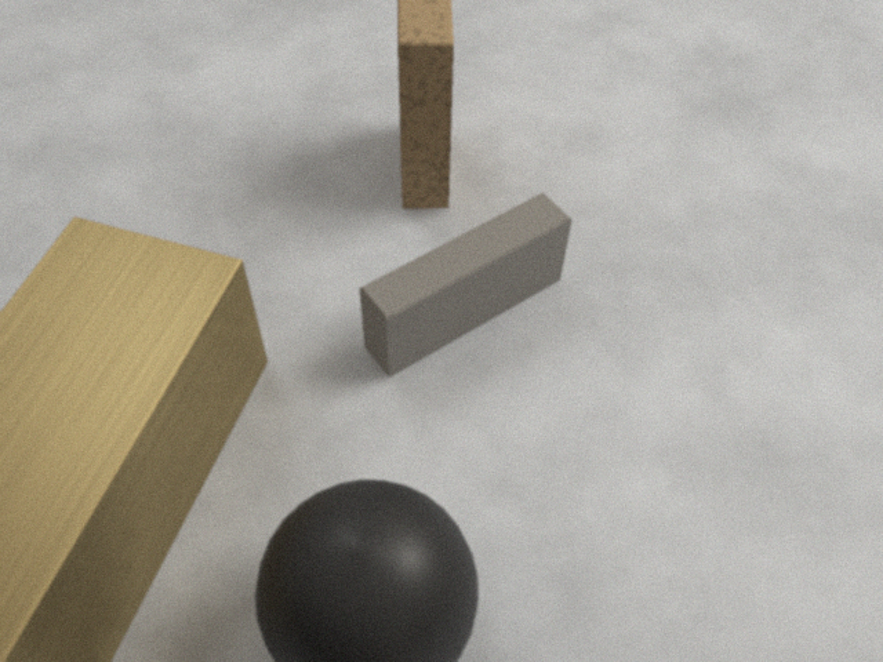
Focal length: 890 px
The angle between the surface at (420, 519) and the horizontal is 36 degrees.
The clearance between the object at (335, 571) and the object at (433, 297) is 6.5 cm.
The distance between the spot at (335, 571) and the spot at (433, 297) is 12.3 cm.
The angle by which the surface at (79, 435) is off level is 0 degrees.
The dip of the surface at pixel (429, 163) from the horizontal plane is 90 degrees.
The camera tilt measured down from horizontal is 54 degrees.
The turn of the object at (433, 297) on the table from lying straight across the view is 35 degrees.
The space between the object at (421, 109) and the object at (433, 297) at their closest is 4.4 cm.
